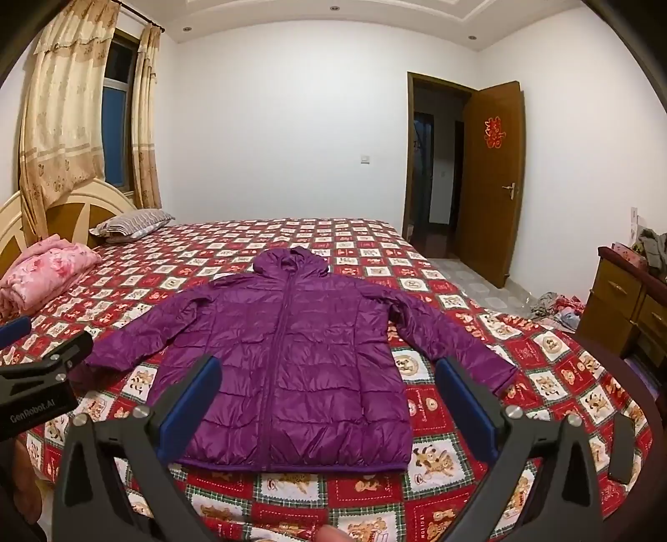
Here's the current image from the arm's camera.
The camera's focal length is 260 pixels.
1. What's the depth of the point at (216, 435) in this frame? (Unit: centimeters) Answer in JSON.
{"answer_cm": 27.9}
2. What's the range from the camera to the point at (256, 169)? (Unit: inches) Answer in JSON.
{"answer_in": 88.2}
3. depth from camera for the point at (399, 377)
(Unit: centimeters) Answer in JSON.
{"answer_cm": 39.4}
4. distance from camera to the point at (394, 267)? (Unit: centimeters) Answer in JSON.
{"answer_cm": 85.9}
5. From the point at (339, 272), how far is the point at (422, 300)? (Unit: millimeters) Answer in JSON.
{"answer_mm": 304}
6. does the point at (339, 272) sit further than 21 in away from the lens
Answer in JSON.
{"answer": true}
